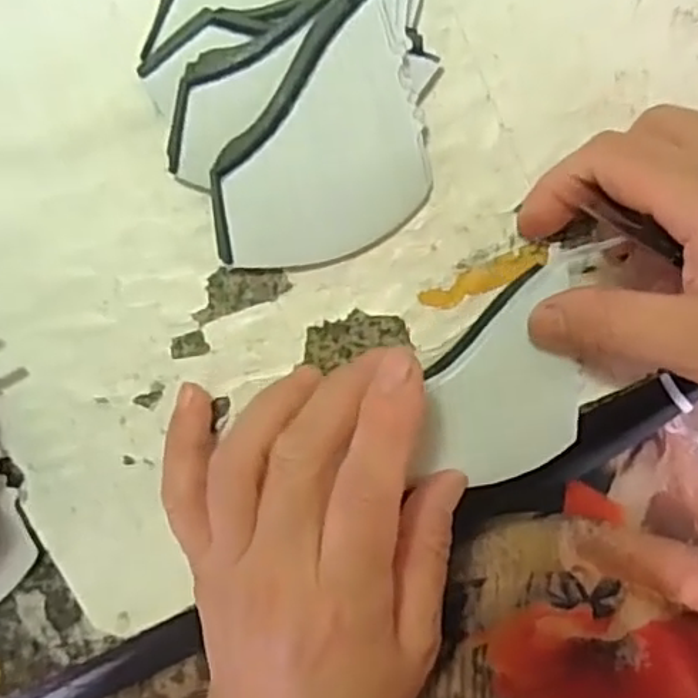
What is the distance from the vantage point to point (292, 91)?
268 millimetres

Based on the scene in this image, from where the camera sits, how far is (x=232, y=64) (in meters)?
0.271

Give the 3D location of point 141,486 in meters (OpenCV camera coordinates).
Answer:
(-0.075, 0.050, 0.302)

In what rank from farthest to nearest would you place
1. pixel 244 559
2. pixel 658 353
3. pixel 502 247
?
pixel 502 247
pixel 244 559
pixel 658 353

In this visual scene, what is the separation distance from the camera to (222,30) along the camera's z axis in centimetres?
27.2

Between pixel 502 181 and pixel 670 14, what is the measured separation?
86 mm

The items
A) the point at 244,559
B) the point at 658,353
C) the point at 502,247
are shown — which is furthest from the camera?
the point at 502,247

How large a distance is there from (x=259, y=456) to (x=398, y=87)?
0.431 feet

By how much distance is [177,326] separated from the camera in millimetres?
296

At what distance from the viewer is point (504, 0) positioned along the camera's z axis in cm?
28.1

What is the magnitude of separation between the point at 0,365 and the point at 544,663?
250 millimetres

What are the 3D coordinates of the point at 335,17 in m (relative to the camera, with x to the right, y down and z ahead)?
(-0.004, -0.110, 0.264)

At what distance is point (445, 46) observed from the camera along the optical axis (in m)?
0.284

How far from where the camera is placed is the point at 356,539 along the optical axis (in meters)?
0.241

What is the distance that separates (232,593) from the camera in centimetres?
26.8

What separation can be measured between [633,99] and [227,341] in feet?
0.567

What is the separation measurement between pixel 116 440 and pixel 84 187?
0.302 ft

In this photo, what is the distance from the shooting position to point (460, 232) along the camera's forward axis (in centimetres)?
29.0

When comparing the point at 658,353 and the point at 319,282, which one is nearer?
the point at 658,353

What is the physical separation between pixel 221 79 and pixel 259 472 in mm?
132

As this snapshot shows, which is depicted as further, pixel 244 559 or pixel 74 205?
pixel 74 205

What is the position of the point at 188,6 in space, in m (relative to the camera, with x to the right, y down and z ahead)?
(-0.054, -0.118, 0.278)
